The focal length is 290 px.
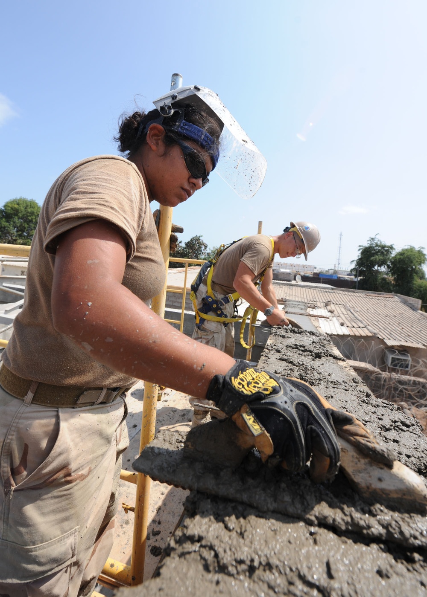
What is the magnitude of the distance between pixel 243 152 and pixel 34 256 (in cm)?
173

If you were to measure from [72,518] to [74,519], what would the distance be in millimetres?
13

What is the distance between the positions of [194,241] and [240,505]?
1361 inches

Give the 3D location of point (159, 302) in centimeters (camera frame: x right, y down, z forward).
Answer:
(-38, 3, 204)

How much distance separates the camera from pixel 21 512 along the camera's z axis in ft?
3.46

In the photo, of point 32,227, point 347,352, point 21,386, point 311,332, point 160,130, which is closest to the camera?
point 21,386

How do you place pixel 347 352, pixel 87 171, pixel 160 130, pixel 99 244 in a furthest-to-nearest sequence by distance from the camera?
pixel 347 352, pixel 160 130, pixel 87 171, pixel 99 244

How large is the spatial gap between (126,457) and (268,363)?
7.12 ft

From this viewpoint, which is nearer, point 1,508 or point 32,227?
point 1,508

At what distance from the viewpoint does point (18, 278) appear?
8414mm

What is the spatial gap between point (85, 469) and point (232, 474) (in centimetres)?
61

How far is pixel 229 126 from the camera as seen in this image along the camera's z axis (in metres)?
1.78

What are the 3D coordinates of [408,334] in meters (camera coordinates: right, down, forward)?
(8.81, 1.61, 13.12)

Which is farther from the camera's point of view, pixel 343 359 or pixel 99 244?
pixel 343 359

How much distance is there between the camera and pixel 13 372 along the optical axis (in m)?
1.16

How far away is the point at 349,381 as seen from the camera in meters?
2.20

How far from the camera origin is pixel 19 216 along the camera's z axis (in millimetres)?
41688

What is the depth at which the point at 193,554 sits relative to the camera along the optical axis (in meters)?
0.79

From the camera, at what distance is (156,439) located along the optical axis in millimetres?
1241

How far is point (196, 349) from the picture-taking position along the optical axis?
858mm

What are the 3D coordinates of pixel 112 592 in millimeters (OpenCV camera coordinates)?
(-764, 2234, 2205)

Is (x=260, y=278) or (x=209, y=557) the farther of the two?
(x=260, y=278)

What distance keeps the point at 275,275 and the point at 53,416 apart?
44016 mm
